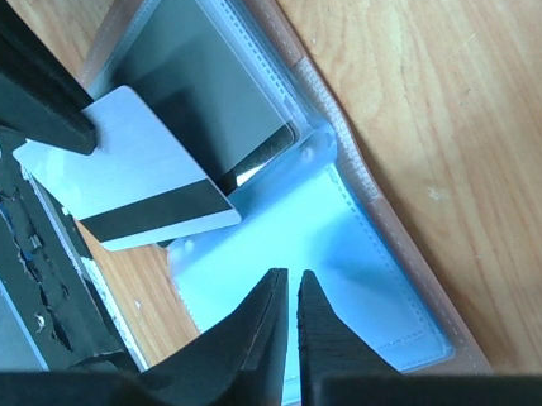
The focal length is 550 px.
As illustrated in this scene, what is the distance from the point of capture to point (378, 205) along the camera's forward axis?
0.146 m

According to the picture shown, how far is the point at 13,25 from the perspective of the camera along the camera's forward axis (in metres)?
0.155

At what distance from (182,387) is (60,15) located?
192 millimetres

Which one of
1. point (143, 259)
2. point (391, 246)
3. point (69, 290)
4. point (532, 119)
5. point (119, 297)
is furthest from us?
point (69, 290)

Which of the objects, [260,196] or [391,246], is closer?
[391,246]

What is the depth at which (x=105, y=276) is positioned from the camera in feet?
0.888

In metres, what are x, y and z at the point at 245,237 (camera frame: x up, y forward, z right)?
(-0.011, 0.175, -0.008)

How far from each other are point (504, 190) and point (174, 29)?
10.0cm

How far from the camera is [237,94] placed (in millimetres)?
154

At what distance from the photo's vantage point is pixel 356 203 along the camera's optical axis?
0.474 ft

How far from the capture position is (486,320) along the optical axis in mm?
140

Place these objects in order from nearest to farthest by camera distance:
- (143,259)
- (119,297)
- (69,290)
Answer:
1. (143,259)
2. (119,297)
3. (69,290)

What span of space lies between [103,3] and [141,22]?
47 mm

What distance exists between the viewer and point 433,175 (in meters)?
0.136

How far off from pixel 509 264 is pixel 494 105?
0.131 feet

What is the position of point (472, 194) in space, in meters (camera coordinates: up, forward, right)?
(0.002, 0.131, 0.050)

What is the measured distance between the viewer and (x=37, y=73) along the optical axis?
0.526 ft

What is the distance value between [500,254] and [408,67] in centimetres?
5.2

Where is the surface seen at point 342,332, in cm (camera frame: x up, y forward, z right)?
(-2.3, 9.7, 1.3)

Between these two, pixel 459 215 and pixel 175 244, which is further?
pixel 175 244

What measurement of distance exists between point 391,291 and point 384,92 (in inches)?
2.08

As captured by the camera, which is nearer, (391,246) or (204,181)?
(391,246)

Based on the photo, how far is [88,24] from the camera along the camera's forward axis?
0.691ft
